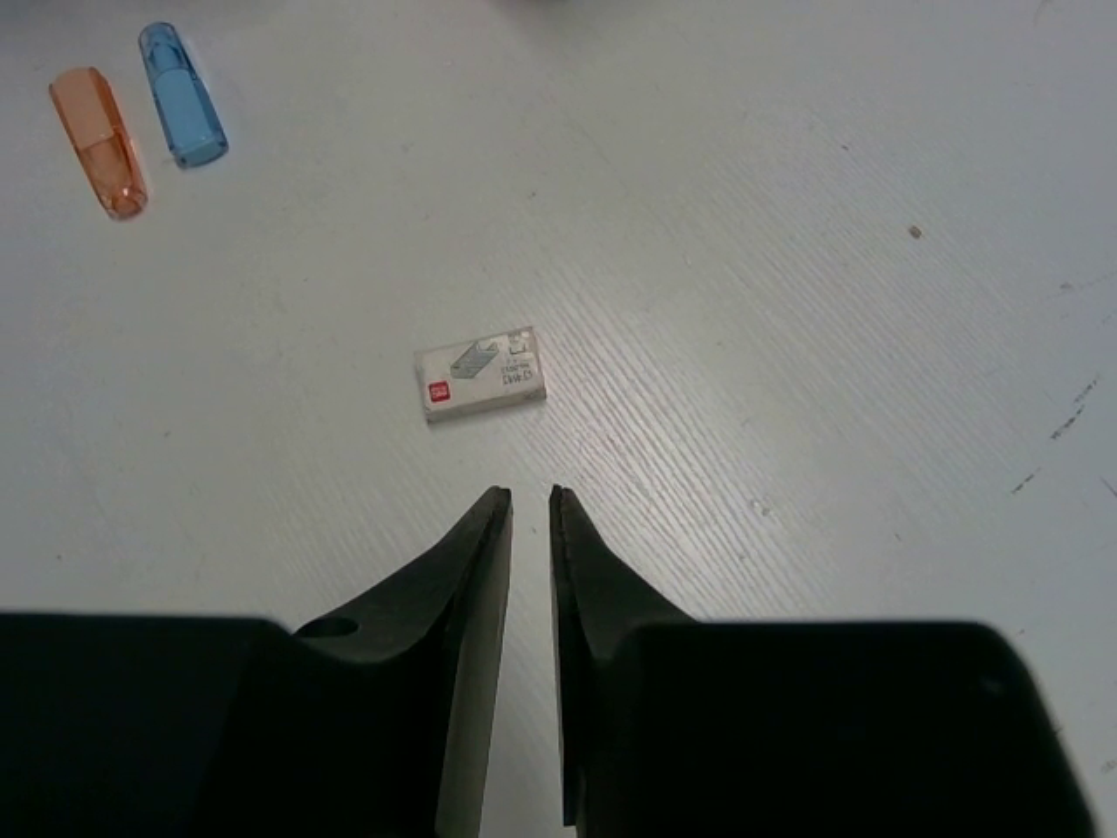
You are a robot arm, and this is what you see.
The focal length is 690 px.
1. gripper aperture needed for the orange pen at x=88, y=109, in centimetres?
It measures about 2.6cm.
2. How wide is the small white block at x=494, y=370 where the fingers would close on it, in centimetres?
Around 3.0cm, I'd say.
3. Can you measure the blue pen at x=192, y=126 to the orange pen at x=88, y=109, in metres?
Around 0.058m.
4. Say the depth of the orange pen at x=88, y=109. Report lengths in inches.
13.5in, roughly.
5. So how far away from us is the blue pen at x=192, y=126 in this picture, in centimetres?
The blue pen at x=192, y=126 sits about 33.7cm away.
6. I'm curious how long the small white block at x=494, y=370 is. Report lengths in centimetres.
Roughly 5.4cm.
